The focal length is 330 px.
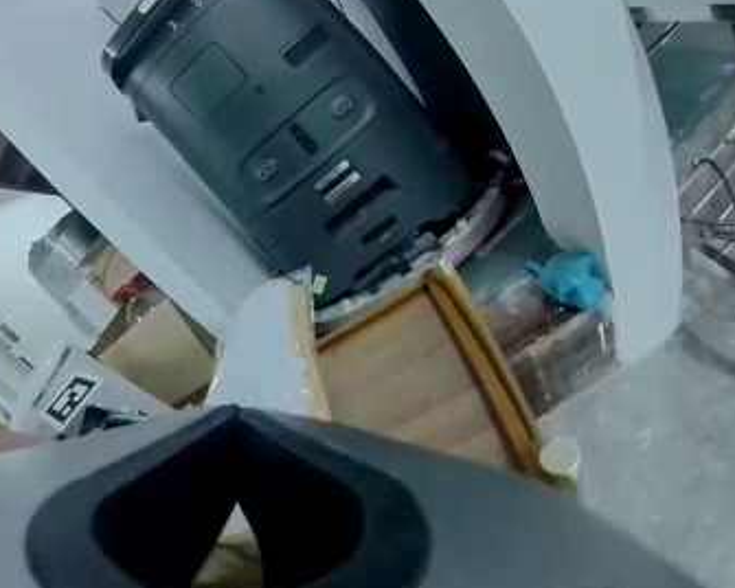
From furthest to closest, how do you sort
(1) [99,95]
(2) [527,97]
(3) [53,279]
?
1. (3) [53,279]
2. (1) [99,95]
3. (2) [527,97]

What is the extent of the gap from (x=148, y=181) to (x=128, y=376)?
59.7 centimetres

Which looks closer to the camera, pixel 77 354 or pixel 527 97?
pixel 77 354

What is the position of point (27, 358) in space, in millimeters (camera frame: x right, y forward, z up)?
(-2690, 1784, -661)

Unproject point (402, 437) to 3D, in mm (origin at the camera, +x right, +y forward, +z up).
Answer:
(37, 317, -134)

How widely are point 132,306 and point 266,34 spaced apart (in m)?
1.090

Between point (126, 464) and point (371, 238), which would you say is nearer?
point (126, 464)

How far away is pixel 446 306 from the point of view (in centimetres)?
38.0

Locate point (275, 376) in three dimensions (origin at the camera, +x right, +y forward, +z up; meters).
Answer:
(-0.074, 0.271, -0.071)

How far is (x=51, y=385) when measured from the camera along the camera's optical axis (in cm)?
28.4

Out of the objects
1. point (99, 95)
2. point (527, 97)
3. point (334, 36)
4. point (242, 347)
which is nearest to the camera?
point (242, 347)

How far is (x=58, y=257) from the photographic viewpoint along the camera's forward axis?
1216 mm

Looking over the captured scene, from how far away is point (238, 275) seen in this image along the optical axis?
0.965 m

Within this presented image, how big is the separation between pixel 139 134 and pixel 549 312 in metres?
1.264

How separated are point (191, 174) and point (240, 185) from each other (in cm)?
47.7

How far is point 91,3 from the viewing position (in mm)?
950

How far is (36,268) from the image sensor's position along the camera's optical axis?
47.92 inches

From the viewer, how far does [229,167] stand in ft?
2.343

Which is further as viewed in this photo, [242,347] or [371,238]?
[371,238]

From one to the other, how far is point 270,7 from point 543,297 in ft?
2.877

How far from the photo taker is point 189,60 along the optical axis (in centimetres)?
55.4

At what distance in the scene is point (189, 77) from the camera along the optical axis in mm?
574

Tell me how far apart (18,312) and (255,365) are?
3071mm
